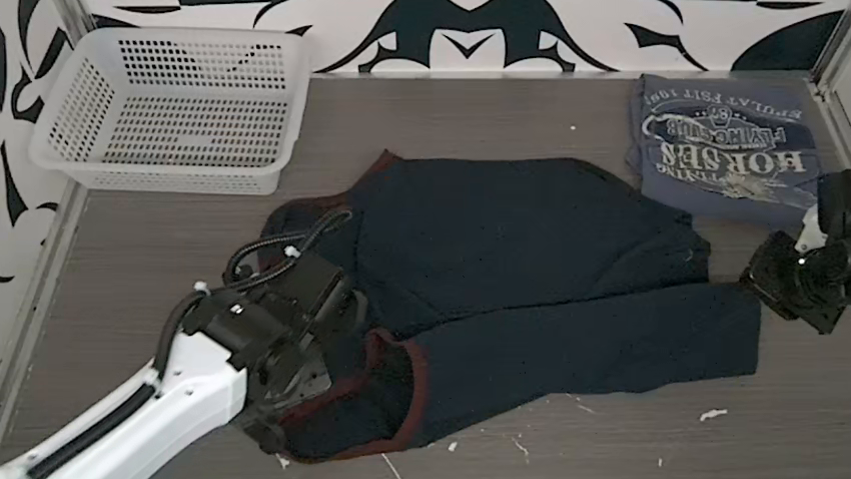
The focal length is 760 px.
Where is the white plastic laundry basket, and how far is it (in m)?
(151, 107), 1.188 m
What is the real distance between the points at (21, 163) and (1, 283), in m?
0.158
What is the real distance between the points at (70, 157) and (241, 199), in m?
0.249
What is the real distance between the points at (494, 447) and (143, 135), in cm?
68.6
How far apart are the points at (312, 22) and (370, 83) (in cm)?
14.3
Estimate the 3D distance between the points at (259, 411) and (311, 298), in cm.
15.7
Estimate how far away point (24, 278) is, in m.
1.045
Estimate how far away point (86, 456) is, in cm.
46.5
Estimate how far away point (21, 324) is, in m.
1.017
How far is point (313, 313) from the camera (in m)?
0.648
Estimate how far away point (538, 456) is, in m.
0.863
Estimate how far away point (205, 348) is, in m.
0.555
